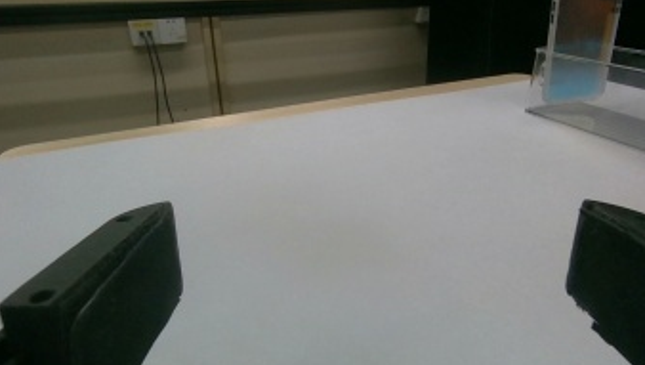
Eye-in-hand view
the case seen at (x=584, y=35) camera range: 0.455 metres
measured depth of the point at (x=638, y=325): 0.072 metres
measured depth of the point at (x=149, y=253): 0.079 metres
estimated 3D distance, the point at (x=249, y=218) to the case seen at (x=584, y=35): 0.426 metres
real distance the point at (x=46, y=255) to the point at (x=395, y=182): 0.248 metres
